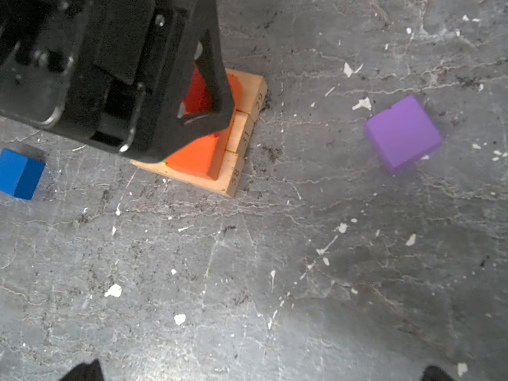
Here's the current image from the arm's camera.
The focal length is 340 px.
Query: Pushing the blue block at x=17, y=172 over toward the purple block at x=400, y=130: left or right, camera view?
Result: right
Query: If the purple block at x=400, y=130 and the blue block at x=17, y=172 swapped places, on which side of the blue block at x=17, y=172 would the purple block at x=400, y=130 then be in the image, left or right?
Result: left
